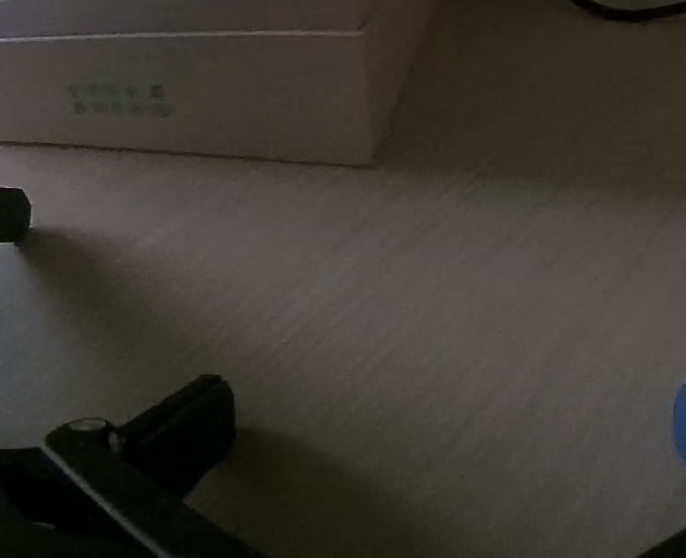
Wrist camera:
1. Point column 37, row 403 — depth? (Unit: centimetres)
The camera is 17.4 cm from point column 37, row 403.
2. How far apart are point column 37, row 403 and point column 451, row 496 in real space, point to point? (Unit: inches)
~4.5 in
